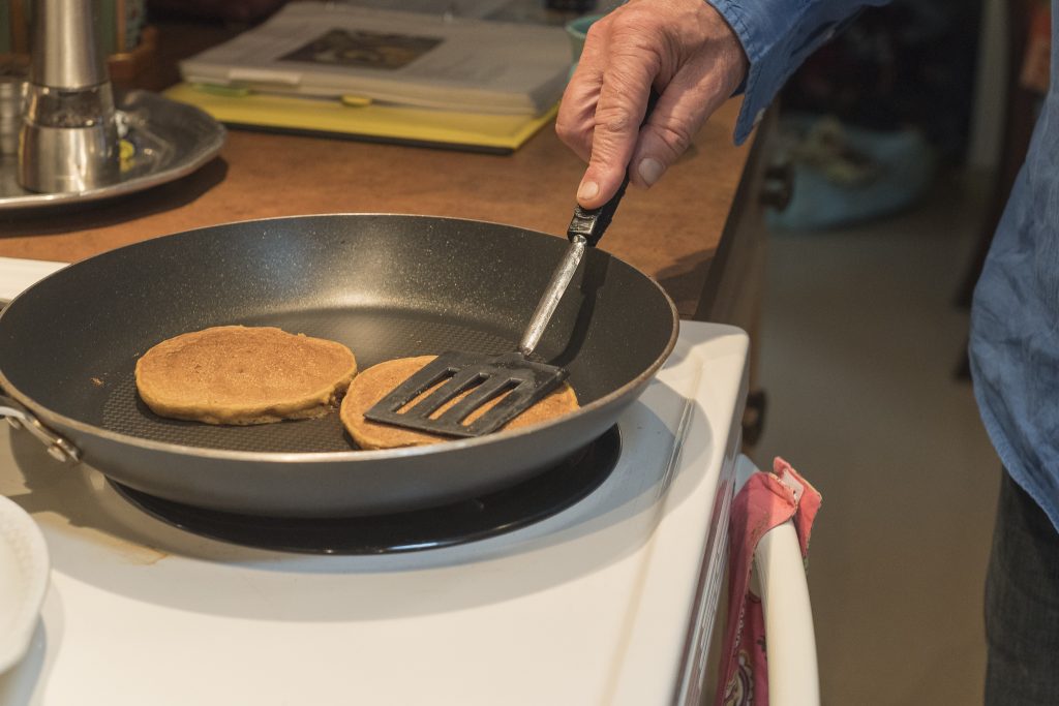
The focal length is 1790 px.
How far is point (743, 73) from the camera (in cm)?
96.8
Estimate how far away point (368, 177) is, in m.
1.161
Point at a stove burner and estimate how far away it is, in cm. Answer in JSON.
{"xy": [402, 523], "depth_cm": 75.6}
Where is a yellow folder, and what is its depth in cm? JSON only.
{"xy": [361, 118], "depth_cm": 125.9}
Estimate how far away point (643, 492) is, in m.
0.777
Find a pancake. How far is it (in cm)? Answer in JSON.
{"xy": [406, 436], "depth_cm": 78.5}
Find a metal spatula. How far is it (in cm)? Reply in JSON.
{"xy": [504, 366], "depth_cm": 83.2}
